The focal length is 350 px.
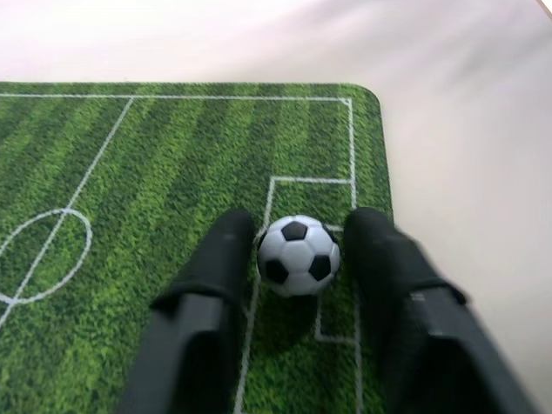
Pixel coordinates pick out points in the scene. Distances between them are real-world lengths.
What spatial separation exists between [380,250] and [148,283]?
0.072 m

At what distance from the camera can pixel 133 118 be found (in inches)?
6.29

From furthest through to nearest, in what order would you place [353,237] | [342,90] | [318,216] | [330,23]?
[330,23] > [342,90] > [318,216] > [353,237]

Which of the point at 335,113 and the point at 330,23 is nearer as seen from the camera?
the point at 335,113

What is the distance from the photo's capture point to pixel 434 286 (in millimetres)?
62

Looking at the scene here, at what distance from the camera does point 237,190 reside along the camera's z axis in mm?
127

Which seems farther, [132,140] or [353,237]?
[132,140]

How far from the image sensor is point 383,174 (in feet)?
0.422

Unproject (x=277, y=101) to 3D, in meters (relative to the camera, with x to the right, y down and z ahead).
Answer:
(0.001, -0.049, 0.158)

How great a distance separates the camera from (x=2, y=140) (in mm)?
161

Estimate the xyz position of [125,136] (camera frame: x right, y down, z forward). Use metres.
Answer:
(-0.067, -0.031, 0.152)

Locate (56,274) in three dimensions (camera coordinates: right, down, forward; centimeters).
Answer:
(-7.3, 2.2, 11.2)

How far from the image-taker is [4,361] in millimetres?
95

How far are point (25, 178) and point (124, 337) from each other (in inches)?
3.59

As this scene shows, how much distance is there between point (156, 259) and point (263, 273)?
0.044 m

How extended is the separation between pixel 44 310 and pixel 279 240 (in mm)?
78

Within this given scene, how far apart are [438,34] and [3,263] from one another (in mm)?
238

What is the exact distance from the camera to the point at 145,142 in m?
0.149

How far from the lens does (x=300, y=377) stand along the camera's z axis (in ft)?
0.263

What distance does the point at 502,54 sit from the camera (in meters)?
0.180

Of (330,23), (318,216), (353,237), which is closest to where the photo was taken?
(353,237)

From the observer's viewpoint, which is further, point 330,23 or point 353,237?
point 330,23

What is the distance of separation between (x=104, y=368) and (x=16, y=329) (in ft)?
0.106
